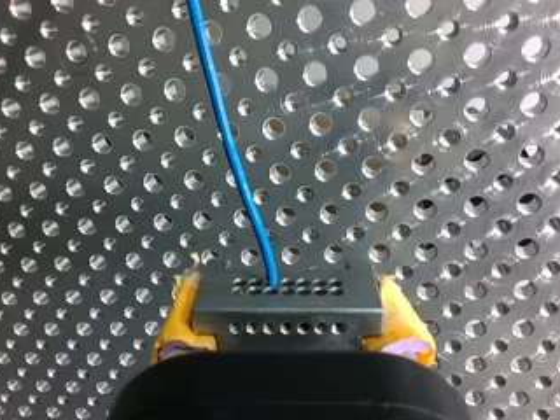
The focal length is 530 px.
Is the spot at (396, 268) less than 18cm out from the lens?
No

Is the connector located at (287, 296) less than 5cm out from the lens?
No

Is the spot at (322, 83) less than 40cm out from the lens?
Yes

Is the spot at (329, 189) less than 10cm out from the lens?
No

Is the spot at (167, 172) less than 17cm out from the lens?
No

